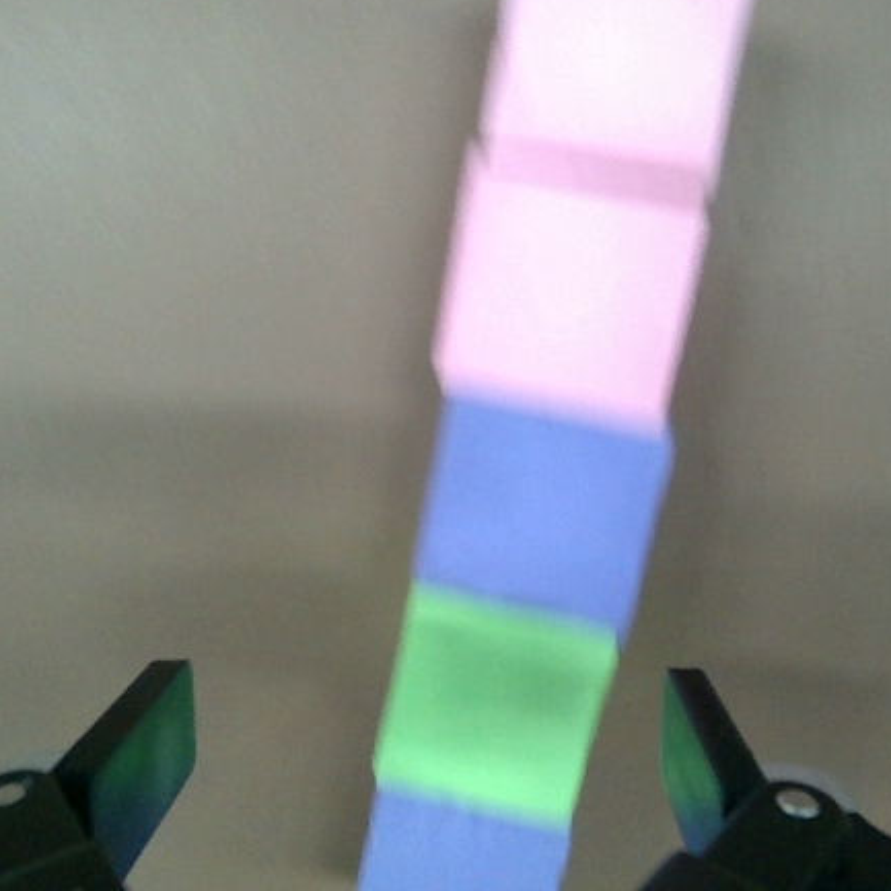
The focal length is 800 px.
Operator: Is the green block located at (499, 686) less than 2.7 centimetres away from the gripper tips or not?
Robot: no
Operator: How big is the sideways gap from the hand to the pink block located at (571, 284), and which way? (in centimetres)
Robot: right 3.3 centimetres
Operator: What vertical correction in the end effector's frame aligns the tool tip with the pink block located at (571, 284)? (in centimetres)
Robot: up 8.9 centimetres
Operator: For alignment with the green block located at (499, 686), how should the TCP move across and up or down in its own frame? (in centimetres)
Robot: right 1.6 centimetres / down 2.1 centimetres
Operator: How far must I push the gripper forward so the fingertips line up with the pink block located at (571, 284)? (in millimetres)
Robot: 47 millimetres
